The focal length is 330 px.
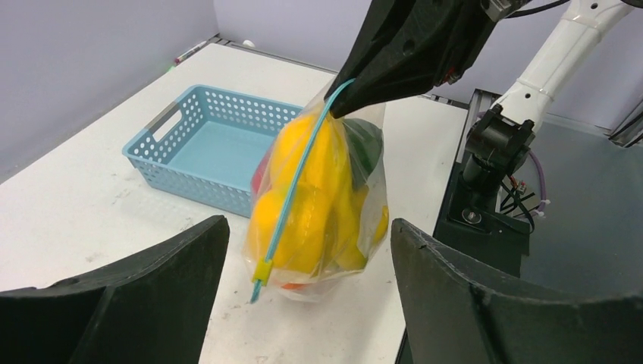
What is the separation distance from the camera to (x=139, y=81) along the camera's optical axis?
791mm

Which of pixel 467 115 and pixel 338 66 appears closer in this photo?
pixel 467 115

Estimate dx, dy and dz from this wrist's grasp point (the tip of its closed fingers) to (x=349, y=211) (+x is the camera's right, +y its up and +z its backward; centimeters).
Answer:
(2.8, -0.2, -10.5)

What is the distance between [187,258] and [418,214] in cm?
47.9

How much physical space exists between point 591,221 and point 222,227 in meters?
0.631

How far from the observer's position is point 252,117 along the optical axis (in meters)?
0.634

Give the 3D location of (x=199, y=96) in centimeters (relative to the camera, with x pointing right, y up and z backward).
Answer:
(-23.2, 17.3, -63.3)

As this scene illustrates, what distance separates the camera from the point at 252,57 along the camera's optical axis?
0.859 metres

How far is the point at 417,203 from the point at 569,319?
0.526 m

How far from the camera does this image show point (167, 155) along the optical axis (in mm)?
590

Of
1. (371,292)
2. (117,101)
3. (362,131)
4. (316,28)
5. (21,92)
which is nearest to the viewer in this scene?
(362,131)

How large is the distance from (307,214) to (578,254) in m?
0.494

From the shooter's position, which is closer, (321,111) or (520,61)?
(321,111)

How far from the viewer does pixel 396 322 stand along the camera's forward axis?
1.391 feet

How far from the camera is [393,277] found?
1.525ft

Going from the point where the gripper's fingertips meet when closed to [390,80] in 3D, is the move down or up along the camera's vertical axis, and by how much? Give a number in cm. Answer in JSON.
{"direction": "up", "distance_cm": 9.1}

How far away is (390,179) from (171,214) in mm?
374

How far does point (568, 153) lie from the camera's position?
0.642 m

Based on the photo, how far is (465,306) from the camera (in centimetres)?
7.2

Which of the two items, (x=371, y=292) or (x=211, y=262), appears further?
(x=371, y=292)

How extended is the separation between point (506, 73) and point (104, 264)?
0.856 metres

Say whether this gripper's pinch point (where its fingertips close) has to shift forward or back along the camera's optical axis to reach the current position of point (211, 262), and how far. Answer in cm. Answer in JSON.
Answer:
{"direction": "back", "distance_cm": 2.1}

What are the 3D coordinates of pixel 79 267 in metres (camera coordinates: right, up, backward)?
(-0.344, -0.116, -0.465)

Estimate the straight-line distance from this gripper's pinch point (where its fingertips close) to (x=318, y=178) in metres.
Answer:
0.095

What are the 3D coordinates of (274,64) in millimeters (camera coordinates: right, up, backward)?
(-116, 312, -838)

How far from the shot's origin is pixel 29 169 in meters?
0.587

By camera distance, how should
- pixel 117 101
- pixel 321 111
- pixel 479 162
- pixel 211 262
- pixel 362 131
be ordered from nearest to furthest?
pixel 211 262
pixel 321 111
pixel 362 131
pixel 479 162
pixel 117 101
